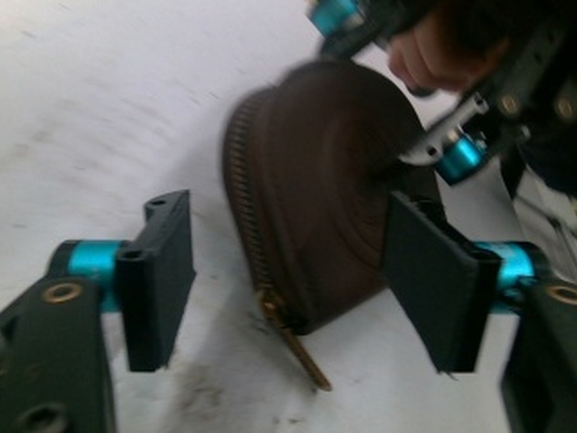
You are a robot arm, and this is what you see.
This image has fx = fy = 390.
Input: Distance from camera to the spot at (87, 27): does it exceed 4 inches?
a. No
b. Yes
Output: b.
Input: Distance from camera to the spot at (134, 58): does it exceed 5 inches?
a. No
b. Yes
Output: b.
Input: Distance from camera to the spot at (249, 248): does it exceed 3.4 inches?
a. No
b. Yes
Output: b.
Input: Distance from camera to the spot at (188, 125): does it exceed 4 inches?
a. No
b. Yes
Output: b.
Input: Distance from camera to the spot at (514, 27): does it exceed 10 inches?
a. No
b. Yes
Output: a.
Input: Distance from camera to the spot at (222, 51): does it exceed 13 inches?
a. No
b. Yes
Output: a.
